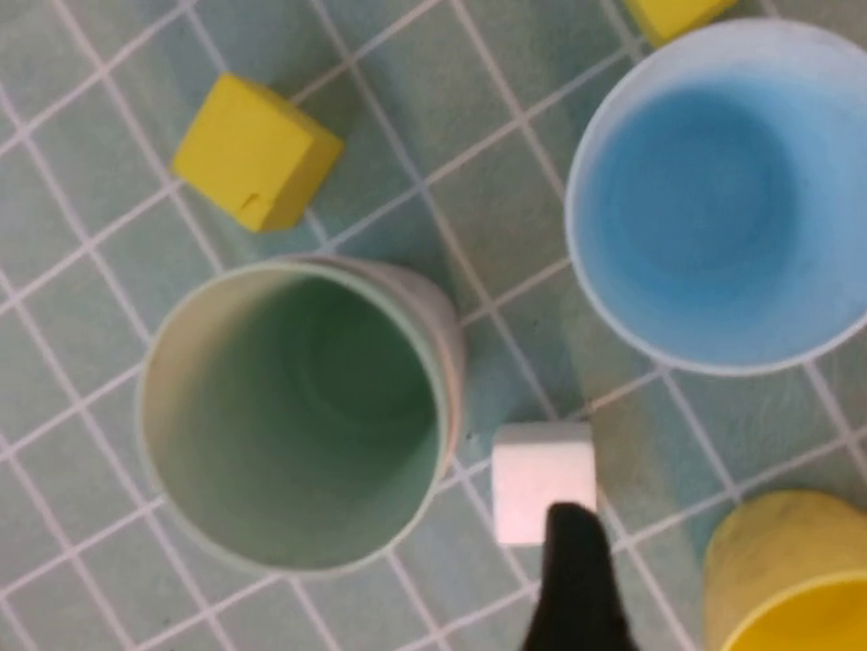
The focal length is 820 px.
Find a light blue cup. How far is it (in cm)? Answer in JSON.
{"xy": [718, 197], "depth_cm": 26.1}
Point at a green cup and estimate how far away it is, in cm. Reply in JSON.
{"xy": [300, 407], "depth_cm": 27.9}
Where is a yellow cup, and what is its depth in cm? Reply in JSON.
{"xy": [787, 556], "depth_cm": 22.5}
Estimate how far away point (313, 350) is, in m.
0.290
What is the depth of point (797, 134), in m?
0.232
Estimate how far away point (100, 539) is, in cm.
33.0
